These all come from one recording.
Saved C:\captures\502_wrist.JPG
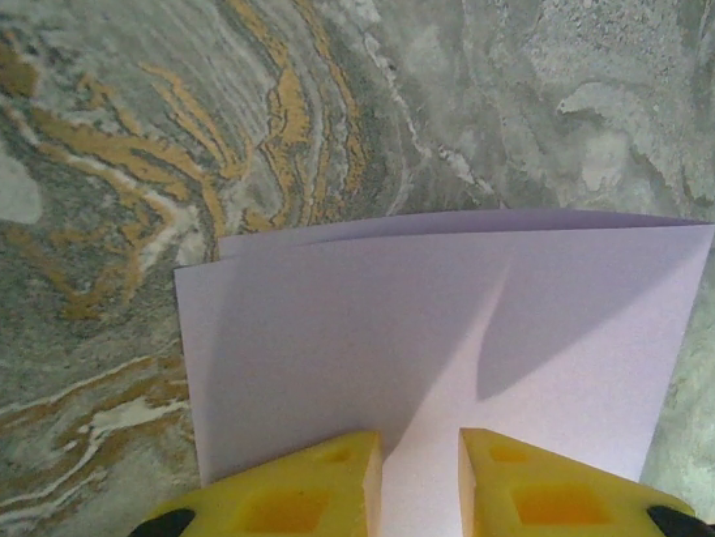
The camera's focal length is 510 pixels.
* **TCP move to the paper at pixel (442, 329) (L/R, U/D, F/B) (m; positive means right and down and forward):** (+0.00, -0.02, +0.01)
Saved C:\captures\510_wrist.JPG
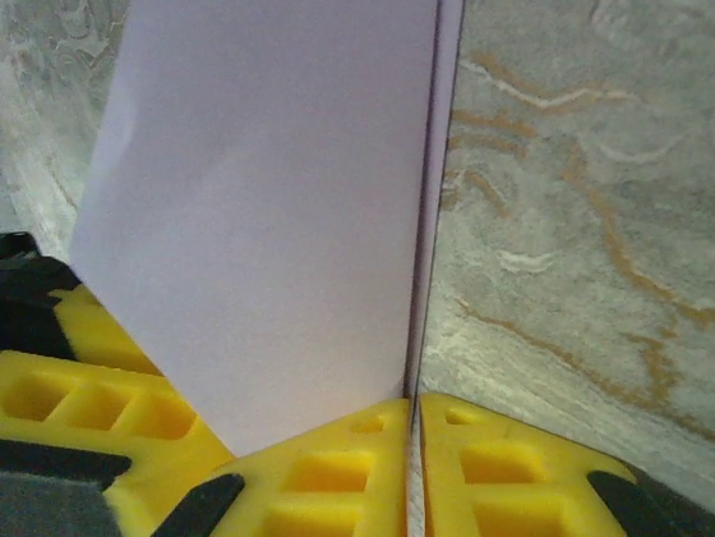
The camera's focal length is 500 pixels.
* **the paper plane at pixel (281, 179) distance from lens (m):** 0.09
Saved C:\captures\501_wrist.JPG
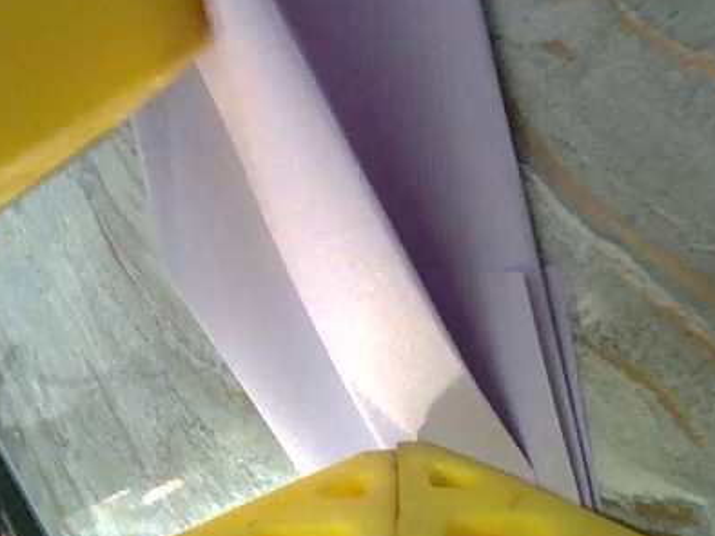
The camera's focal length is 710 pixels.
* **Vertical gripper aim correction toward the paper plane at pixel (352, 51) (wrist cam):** up
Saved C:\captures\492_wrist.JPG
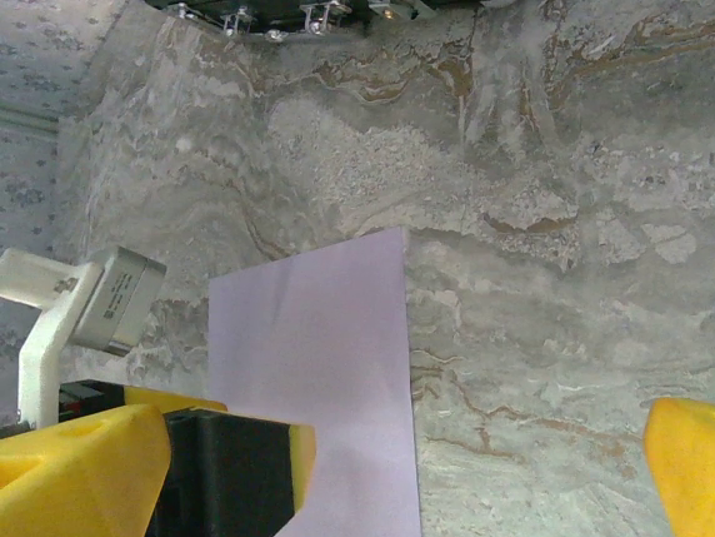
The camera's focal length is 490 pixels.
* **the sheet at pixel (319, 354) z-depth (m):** 0.27
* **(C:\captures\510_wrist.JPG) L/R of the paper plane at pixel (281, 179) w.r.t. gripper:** left
